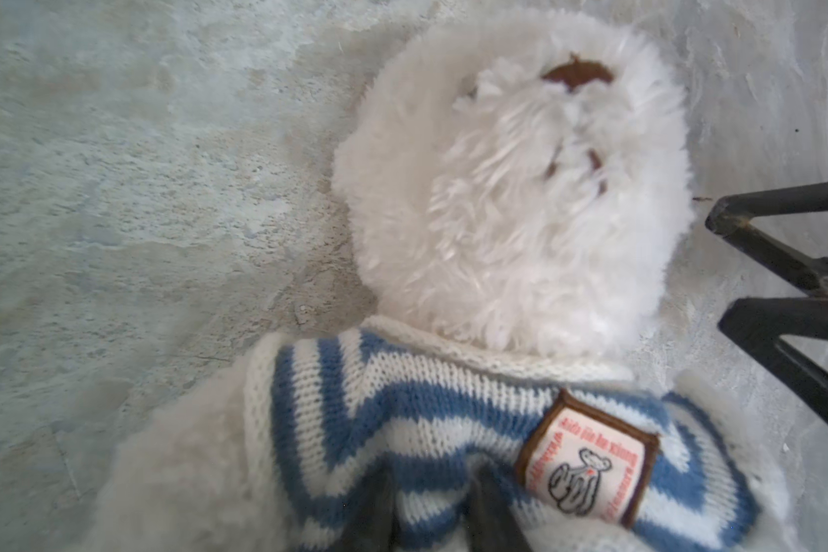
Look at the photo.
Q: I need the width of the stitched cloth badge.
A: 0.030 m
Q: At what distance from the camera does the blue-and-white striped knitted shirt appear?
A: 0.084 m
